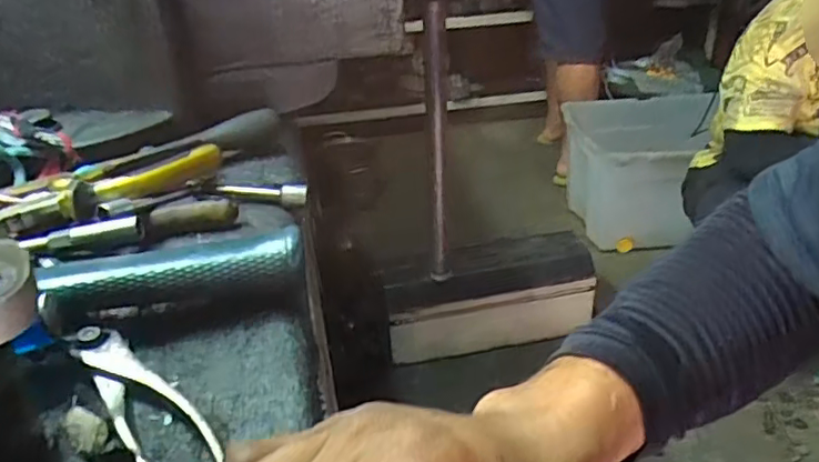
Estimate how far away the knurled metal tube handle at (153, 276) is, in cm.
33.6
